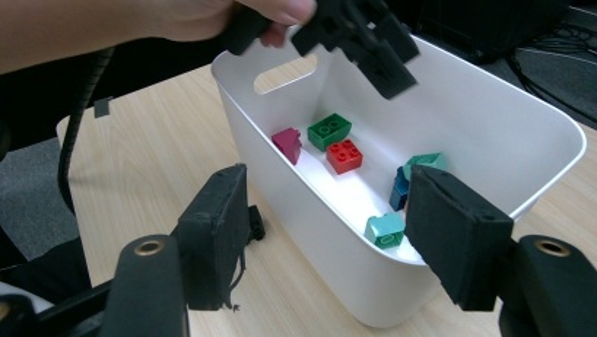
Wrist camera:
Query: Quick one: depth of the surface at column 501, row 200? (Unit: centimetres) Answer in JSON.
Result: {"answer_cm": 27.5}
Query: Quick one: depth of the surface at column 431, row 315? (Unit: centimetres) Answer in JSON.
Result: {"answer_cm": 27.2}
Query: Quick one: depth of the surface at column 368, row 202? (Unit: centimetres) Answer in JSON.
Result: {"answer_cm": 34.9}
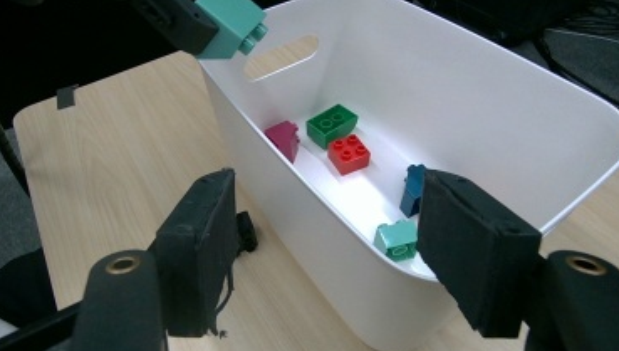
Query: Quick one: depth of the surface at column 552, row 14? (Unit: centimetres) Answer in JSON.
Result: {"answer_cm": 162.7}
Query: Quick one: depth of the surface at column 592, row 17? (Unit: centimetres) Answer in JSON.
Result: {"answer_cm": 179.7}
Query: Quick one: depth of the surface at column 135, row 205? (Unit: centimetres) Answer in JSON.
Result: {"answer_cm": 35.7}
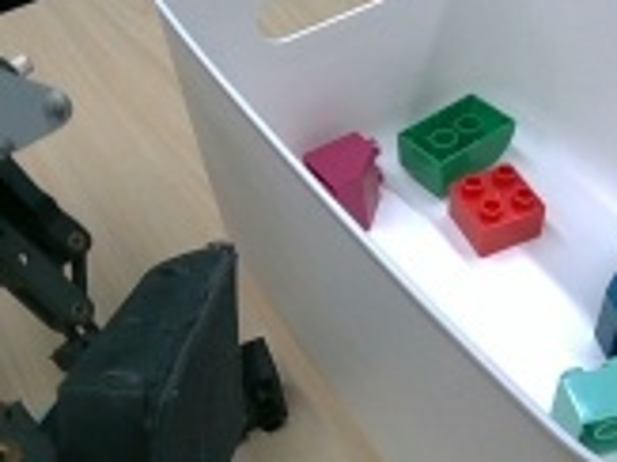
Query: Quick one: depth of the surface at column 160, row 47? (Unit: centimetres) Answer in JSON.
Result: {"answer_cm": 50.1}
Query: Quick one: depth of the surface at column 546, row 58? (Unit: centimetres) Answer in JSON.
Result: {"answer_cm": 37.4}
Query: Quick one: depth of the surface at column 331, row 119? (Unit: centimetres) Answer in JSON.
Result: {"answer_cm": 38.6}
